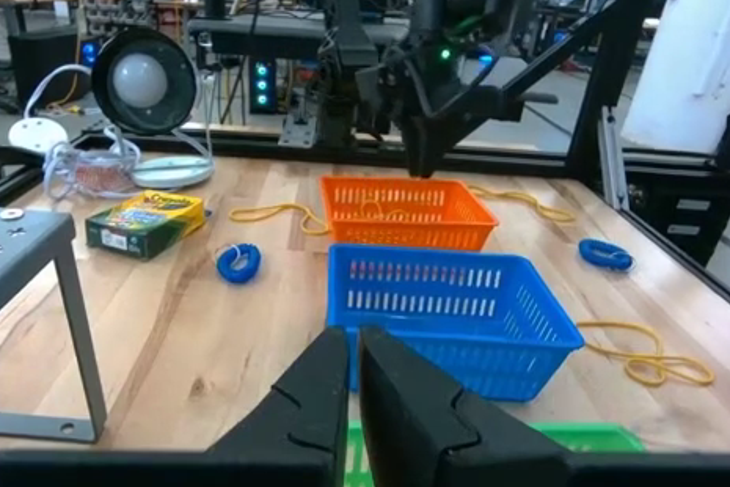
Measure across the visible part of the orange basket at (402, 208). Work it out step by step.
Actual span ≈ 17.3 cm
Edges: (325, 206), (493, 217)
Apparent span = √((493 - 325)² + (217 - 206)²) = 168 px
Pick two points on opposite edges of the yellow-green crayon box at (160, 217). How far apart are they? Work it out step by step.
Actual span ≈ 11.0 cm
Edges: (101, 246), (200, 199)
Apparent span = √((200 - 101)² + (246 - 199)²) = 110 px
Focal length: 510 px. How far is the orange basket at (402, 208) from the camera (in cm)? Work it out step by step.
Depth = focal length · actual span / apparent span = 510 · 17.3 / 168 = 52.5 cm
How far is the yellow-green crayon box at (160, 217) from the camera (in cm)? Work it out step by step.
Depth = focal length · actual span / apparent span = 510 · 11.0 / 110 = 51.0 cm
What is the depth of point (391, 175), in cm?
70.9
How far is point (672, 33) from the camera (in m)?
3.47
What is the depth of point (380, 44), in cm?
67.3
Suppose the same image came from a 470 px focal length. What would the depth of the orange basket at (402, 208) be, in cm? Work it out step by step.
Depth = focal length · actual span / apparent span = 470 · 17.3 / 168 = 48.4 cm
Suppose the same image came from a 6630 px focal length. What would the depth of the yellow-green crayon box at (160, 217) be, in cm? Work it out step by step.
Depth = focal length · actual span / apparent span = 6630 · 11.0 / 110 = 663.0 cm
